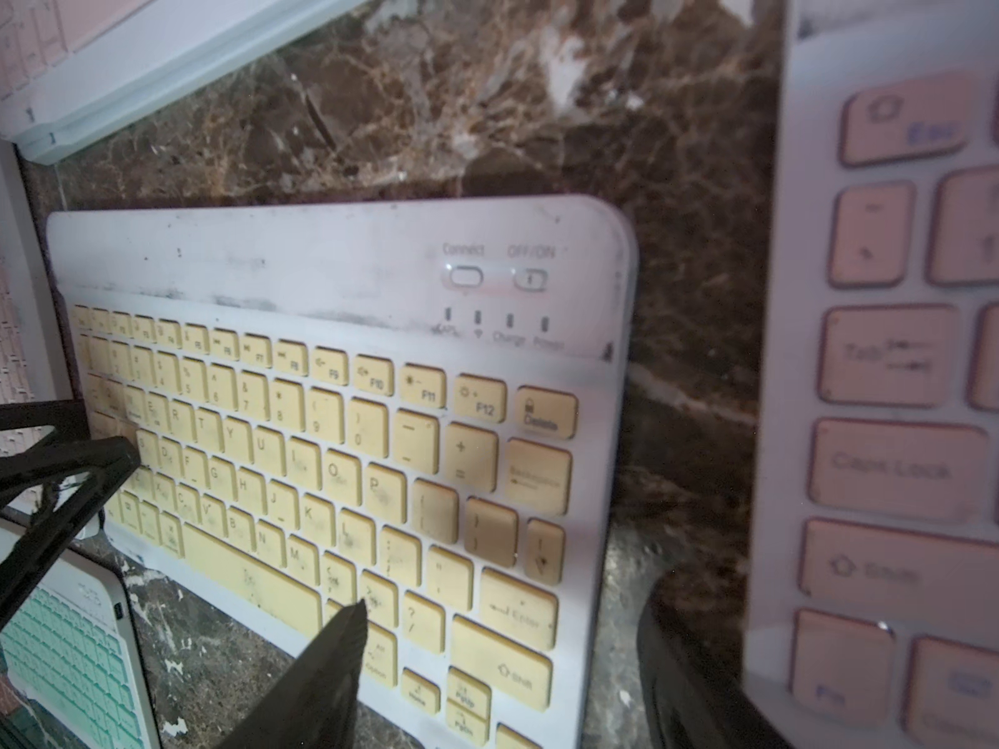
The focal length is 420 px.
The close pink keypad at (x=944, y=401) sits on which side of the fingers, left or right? Right
